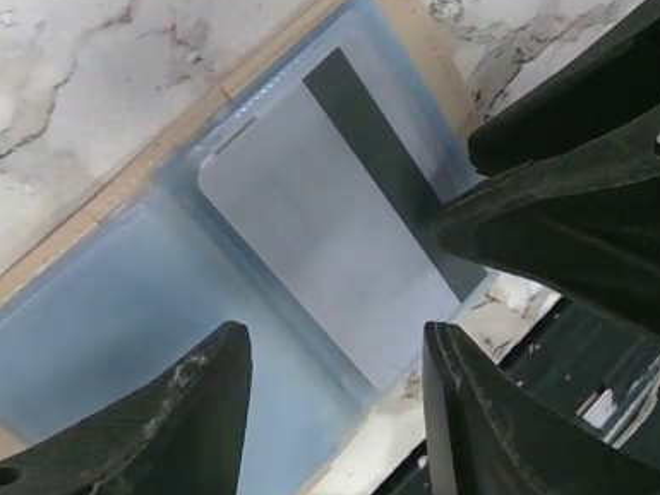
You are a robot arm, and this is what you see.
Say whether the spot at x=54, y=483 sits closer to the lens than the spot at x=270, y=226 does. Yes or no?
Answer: yes
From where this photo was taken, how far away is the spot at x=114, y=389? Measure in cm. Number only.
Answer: 18.2
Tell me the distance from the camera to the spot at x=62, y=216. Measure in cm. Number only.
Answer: 17.0
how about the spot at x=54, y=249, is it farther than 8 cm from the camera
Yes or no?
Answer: yes
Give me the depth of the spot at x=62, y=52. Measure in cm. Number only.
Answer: 16.3
